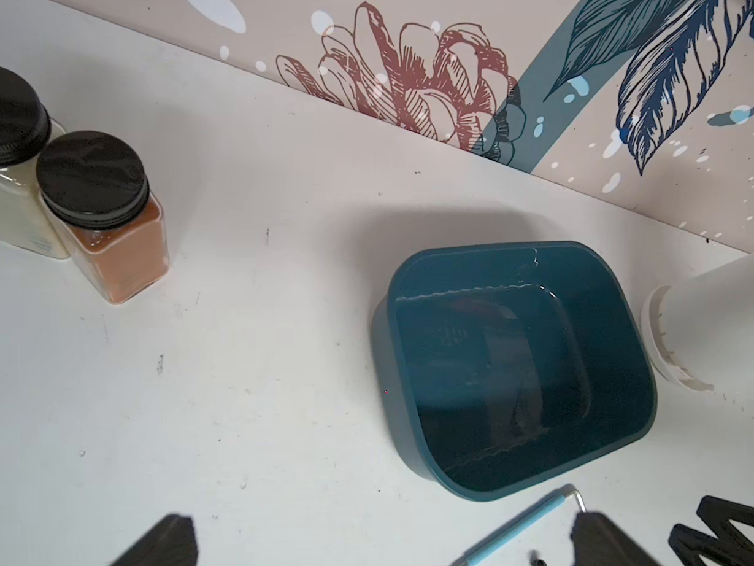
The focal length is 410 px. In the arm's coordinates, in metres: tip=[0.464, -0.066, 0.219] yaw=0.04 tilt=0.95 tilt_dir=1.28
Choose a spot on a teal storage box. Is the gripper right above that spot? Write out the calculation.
Teal storage box: pixel (513, 368)
Where the gripper would land: (254, 502)
Error right in the picture ≈ 0.219 m
Error up in the picture ≈ 0.102 m
Picture right, in the arm's axes = (cos(yaw), sin(yaw)) = (cos(0.04), sin(0.04)) = (0.999, 0.040)
Picture up, in the arm's axes = (-sin(yaw), cos(yaw)) = (-0.040, 0.999)
Move = error right · picture right + error up · picture up = 0.219 · (0.999, 0.040) + 0.102 · (-0.040, 0.999) = (0.215, 0.111) m
Goal = tip + move = (0.464, -0.066) + (0.215, 0.111) = (0.679, 0.045) m
Distance to move = √(0.215² + 0.111²) = 0.242 m
Lined up (within 0.02 m)? 0.242 ≥ 0.02, so no
